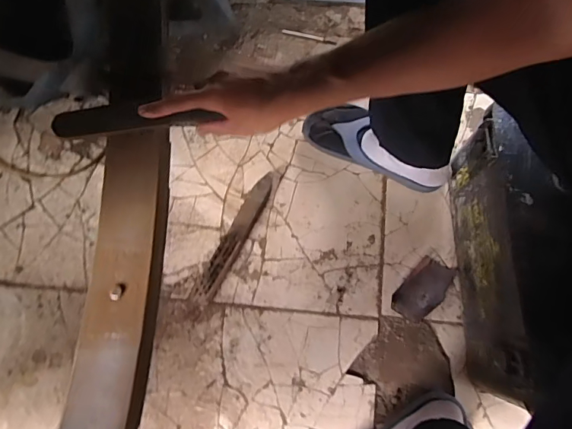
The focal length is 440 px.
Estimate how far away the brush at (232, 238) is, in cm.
72.3
